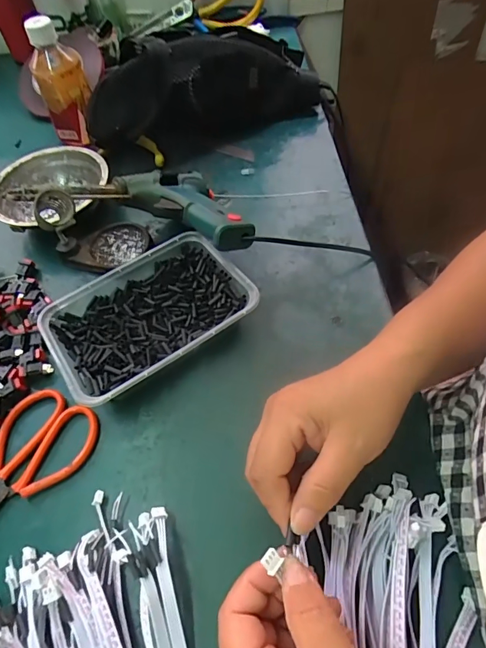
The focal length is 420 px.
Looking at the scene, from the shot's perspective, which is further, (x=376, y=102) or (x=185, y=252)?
(x=376, y=102)

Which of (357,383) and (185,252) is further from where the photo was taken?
(185,252)

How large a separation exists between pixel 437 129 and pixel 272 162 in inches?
18.67

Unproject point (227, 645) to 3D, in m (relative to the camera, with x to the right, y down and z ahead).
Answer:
(-0.007, 0.149, 0.197)

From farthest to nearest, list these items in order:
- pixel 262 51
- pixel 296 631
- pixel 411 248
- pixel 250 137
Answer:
pixel 411 248 → pixel 250 137 → pixel 262 51 → pixel 296 631

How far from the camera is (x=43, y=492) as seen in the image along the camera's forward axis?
1.013ft

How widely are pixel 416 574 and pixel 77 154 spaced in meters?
0.508

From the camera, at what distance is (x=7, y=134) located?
23.88 inches

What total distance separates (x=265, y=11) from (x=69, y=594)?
0.720m

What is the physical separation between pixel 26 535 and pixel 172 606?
11.5 cm

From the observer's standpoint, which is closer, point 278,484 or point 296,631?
point 296,631

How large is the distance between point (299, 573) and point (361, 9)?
27.26 inches

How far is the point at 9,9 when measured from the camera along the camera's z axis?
60.8 centimetres

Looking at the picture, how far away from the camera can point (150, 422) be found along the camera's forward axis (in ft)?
1.100

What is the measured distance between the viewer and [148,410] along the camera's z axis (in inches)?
13.43

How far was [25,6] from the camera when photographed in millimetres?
605

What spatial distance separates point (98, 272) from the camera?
0.424 m

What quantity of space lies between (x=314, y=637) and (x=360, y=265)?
30.4cm

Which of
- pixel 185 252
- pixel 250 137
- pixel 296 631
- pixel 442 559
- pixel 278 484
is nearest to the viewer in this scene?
pixel 296 631

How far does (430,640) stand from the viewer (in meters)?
0.233

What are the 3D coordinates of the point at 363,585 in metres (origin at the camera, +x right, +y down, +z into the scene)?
(0.071, 0.153, 0.247)

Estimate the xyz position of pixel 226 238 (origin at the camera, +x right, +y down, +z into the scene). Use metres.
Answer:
(-0.015, -0.074, 0.367)

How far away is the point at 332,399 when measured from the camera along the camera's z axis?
0.235 m
